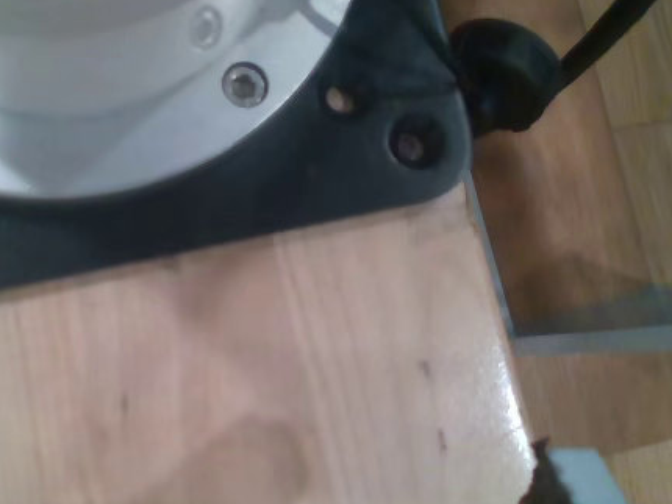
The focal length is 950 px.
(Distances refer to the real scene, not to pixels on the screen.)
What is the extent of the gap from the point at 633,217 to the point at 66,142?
1067mm

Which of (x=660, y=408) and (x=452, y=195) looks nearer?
(x=452, y=195)

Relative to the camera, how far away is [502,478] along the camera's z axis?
7.83 inches

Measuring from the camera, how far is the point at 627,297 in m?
1.148

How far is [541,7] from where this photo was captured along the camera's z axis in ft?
3.914

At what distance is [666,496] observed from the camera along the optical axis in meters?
1.094

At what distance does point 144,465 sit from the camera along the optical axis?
182 millimetres

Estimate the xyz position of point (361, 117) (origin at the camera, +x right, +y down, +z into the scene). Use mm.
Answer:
(5, -28, 195)

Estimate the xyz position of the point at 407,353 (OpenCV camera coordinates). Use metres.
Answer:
(0.014, 0.021, 0.197)

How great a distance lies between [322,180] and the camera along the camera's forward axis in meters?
0.192

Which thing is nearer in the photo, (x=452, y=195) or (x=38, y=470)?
(x=38, y=470)

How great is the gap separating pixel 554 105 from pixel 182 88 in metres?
1.028

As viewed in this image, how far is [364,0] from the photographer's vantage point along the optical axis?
198 mm

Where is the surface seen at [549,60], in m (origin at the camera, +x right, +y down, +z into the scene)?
(0.044, -0.040, 0.202)

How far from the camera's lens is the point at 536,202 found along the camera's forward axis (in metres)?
1.132

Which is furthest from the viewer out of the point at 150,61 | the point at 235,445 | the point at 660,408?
the point at 660,408

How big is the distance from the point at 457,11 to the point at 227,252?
1035 mm

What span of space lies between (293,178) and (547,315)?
968 millimetres

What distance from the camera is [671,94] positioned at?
1188mm

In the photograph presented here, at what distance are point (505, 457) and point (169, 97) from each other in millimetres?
99

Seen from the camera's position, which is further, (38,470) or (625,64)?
(625,64)

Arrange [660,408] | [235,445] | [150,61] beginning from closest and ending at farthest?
[150,61] → [235,445] → [660,408]
